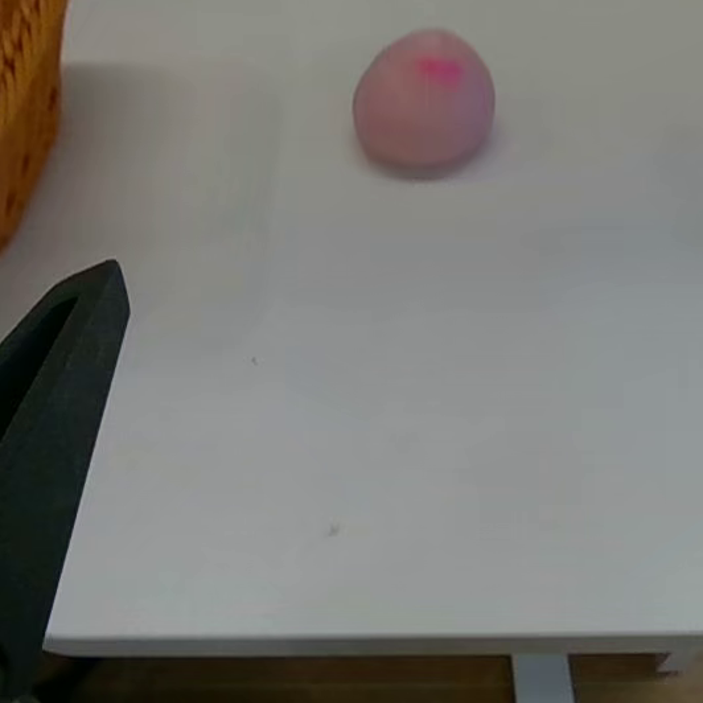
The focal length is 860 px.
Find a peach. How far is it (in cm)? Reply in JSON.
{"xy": [426, 116], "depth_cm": 35.7}
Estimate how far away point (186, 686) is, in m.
0.897
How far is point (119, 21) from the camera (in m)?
0.465
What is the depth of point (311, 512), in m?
0.277
